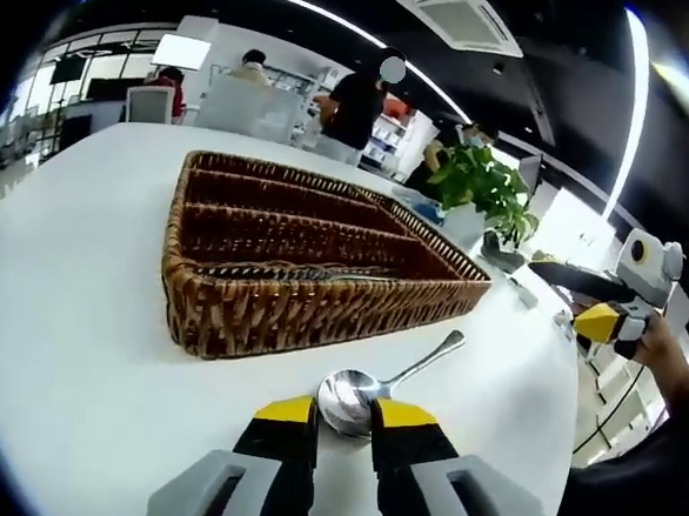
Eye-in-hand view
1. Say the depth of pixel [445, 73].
around 305.0 centimeters
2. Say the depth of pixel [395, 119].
around 476.0 centimeters
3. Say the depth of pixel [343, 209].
around 31.8 centimeters
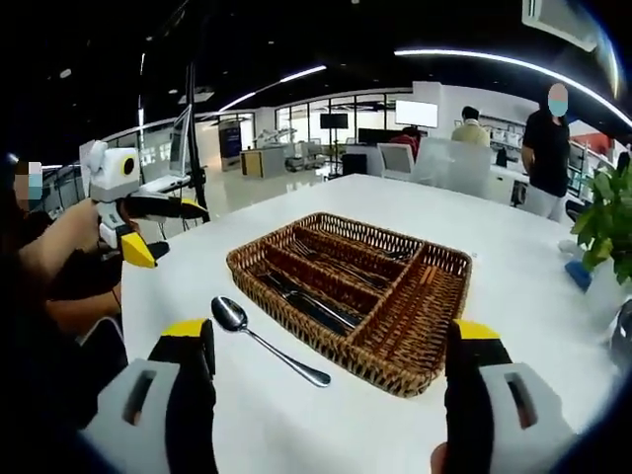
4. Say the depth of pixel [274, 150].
around 462.6 centimeters
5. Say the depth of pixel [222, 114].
around 491.6 centimeters
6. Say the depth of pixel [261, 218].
around 60.5 centimeters
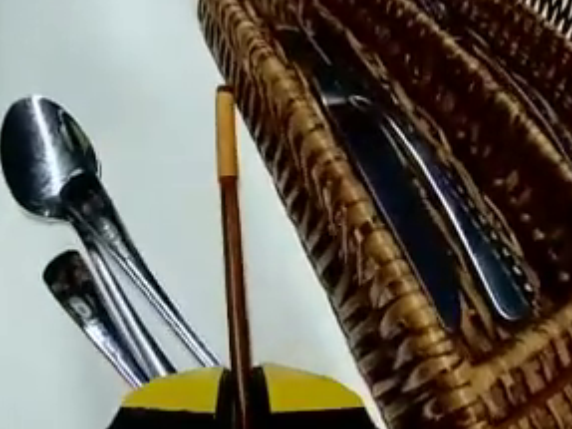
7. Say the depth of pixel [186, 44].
around 23.7 centimeters
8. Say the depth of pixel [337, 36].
around 23.1 centimeters
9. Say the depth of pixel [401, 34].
around 19.3 centimeters
